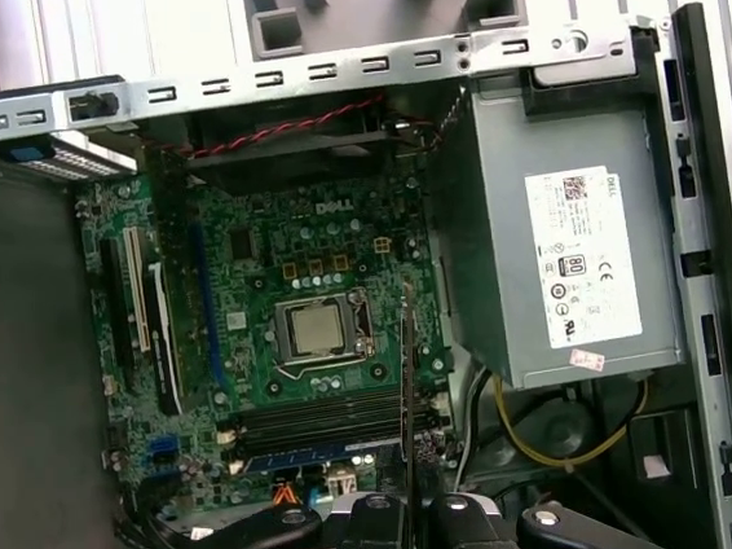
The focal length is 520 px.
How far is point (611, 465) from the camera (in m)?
0.36
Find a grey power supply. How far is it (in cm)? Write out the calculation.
Location: (570, 247)
Opposite edges: (538, 121), (574, 380)
Apparent size = sqrt((574 - 538)**2 + (380 - 121)**2) = 261 px
Physical size ~ 11.7 cm
Depth = focal length * physical size / apparent size = 520 * 11.7 / 261 = 23.3 cm
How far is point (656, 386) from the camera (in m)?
0.28
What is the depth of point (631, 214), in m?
0.23
